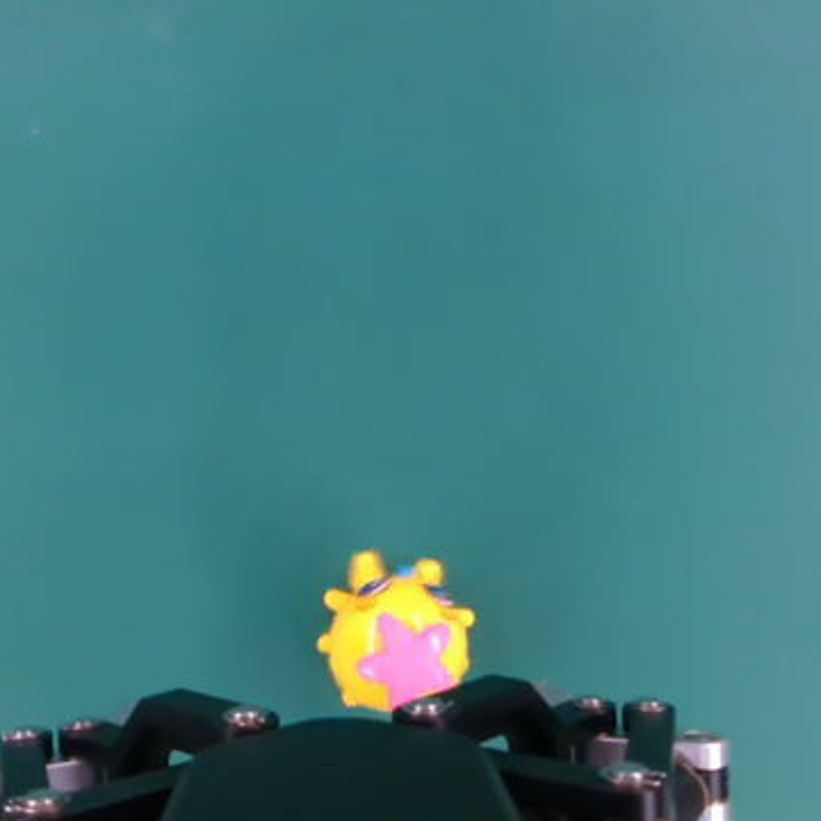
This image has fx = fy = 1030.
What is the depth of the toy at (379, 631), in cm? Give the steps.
Physical span ≈ 5.0 cm
Opposite edges: (331, 626), (467, 642)
Span in the image = √((467 - 331)² + (642 - 626)²) = 137 px
Depth = focal length × physical span / span in the image = 1030 × 5.0 / 137 = 37.6 cm
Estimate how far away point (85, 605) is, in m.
0.40
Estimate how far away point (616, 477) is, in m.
0.40
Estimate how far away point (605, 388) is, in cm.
40.6
